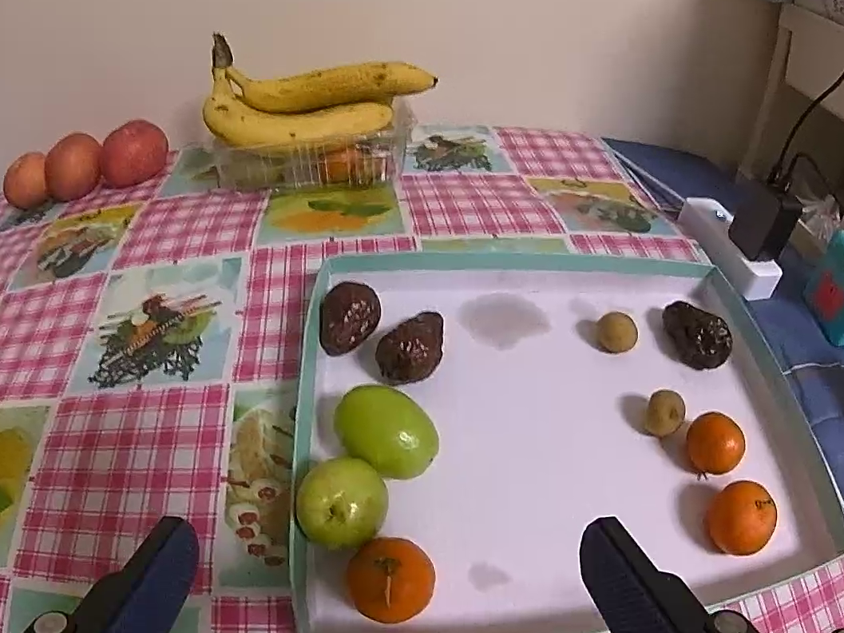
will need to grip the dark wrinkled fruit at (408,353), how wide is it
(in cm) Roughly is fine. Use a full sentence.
In reality, the dark wrinkled fruit at (408,353) is 4 centimetres wide.
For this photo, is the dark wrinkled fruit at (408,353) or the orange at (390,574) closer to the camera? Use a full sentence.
Comparing the dark wrinkled fruit at (408,353) with the orange at (390,574), the nearer to the camera is the orange.
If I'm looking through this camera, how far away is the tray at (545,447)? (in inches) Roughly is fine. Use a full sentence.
The tray at (545,447) sits 9 inches from the camera.
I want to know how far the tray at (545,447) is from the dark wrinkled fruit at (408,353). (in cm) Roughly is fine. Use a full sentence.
A straight line from the tray at (545,447) to the dark wrinkled fruit at (408,353) would be 8 centimetres long.
